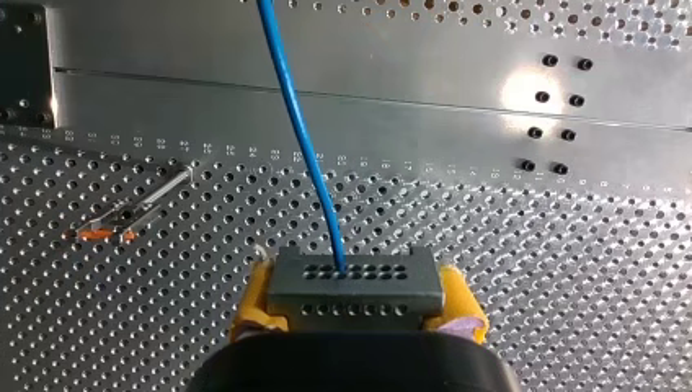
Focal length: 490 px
In this image, the depth of the surface at 320,160 is roughly 44cm.
In this image, the depth of the surface at 43,43 is roughly 41cm.
In this image, the depth of the surface at 278,160 is roughly 44cm.
In this image, the depth of the surface at 319,41 is roughly 41cm.
In this image, the depth of the surface at 591,80 is roughly 42cm.
In this image, the depth of the surface at 196,281 is roughly 48cm.
The scene depth at the surface at 541,286 is 48cm.
